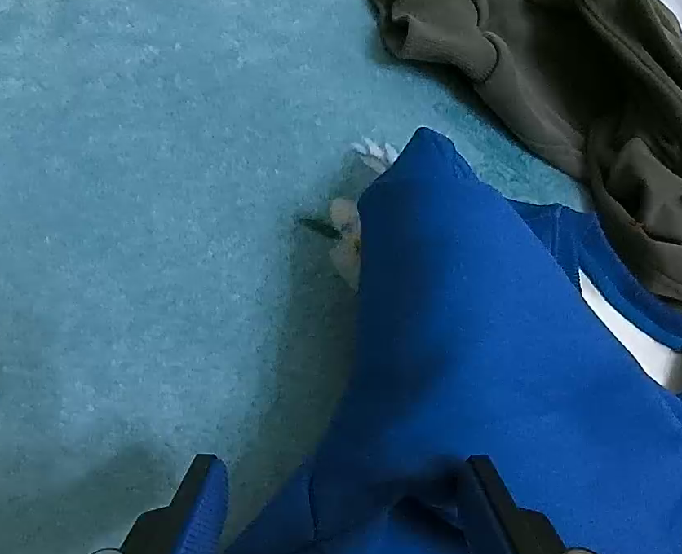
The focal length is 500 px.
Q1. Work out how far the blue sweatshirt at [505, 365] is from the camera's viewpoint.
A1. 155 mm.

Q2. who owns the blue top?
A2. Can't tell from the photo, nothing in it shows who owns the top.

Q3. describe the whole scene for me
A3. A blue long-sleeved top lies rumpled on a soft teal surface with a printed flower partly hidden under it. A dark grey-brown garment is bunched up in the top right corner. The tips of the gripper show along the bottom edge.

Q4. Give the depth of point [157, 264] relative to the camera.
A4. 157 mm.

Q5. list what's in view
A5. A blue garment, a dark grey-brown garment, a teal fuzzy cloth with a flower print, and two gripper fingers.

